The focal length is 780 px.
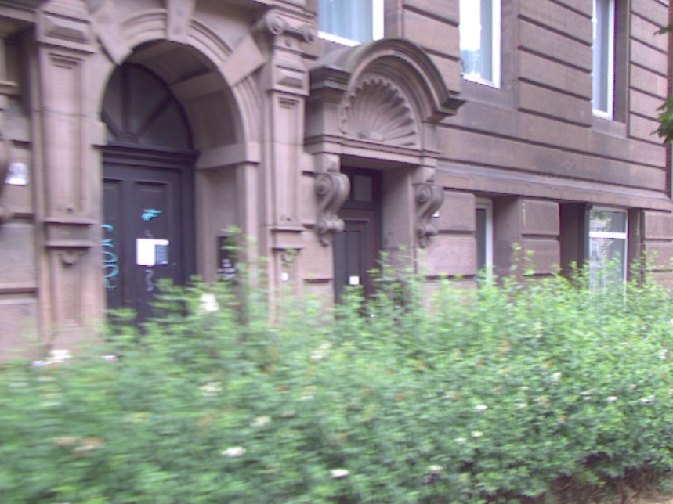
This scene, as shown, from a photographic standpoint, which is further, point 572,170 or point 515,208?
point 572,170

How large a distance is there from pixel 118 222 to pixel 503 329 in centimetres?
379

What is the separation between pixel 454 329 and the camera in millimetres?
3623

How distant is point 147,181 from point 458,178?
3.63 meters

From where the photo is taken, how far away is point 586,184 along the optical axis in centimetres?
1112

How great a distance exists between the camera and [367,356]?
293cm

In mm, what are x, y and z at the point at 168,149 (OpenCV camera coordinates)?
(-1467, -855, 6815)

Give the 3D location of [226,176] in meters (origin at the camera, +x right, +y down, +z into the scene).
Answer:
(-0.99, -0.64, 6.95)

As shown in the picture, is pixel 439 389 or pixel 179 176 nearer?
pixel 439 389

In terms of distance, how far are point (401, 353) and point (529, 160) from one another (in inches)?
284

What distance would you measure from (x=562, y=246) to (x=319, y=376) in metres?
9.59

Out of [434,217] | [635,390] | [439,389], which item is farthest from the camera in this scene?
[434,217]

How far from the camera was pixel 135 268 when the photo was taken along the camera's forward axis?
661cm

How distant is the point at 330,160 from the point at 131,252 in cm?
196

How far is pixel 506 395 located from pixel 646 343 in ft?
4.98

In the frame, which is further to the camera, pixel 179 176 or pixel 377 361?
pixel 179 176

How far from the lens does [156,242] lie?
270 inches

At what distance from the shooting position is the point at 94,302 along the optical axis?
5420 millimetres

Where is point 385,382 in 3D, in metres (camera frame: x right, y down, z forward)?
(0.20, 0.51, 3.12)

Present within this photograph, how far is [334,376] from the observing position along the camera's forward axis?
293cm

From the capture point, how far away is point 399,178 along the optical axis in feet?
27.4

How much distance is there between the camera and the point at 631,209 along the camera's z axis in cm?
1286

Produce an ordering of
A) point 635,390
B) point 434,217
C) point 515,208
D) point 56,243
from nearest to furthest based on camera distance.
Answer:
point 635,390 < point 56,243 < point 434,217 < point 515,208
